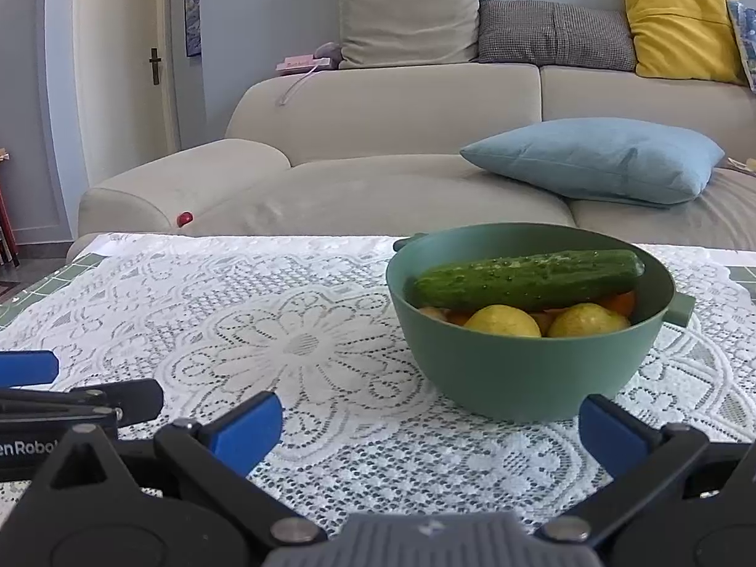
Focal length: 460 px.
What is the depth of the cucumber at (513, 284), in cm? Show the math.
Physical size ≈ 16.3 cm
Opposite edges: (412, 294), (642, 272)
Apparent size = sqrt((642 - 412)^2 + (294 - 272)^2) = 231 px
Depth = focal length * physical size / apparent size = 460 * 16.3 / 231 = 32.5 cm
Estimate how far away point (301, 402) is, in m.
0.31
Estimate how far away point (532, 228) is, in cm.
39.3
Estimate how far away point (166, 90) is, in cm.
250.4
